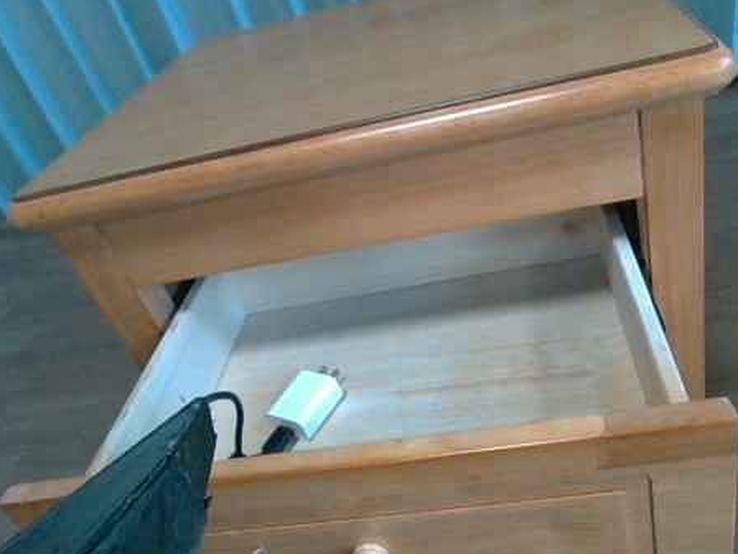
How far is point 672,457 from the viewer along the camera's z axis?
27.7 centimetres

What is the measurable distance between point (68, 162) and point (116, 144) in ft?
0.122

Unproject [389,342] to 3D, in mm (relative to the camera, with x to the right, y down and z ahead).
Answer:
(17, 52, 531)

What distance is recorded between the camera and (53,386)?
3.967 feet

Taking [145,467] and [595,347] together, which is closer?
[145,467]

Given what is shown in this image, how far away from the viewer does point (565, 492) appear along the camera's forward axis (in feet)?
0.976

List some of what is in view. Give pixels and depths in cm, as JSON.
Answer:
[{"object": "charger", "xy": [308, 401], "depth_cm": 48.1}, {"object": "drawer", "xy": [432, 515], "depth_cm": 31.9}]

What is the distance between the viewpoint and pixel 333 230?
0.449m

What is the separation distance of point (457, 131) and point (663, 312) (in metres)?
0.206

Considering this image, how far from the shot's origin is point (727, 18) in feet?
4.135

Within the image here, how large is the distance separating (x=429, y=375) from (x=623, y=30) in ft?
0.893

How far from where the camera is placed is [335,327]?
569 mm

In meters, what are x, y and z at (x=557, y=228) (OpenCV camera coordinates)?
(0.155, -0.040, 0.528)

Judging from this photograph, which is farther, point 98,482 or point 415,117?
point 415,117

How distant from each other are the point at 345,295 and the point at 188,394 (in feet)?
0.537

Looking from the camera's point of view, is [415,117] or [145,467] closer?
[145,467]

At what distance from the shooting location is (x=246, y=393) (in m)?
0.534

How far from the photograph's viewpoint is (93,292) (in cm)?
50.8
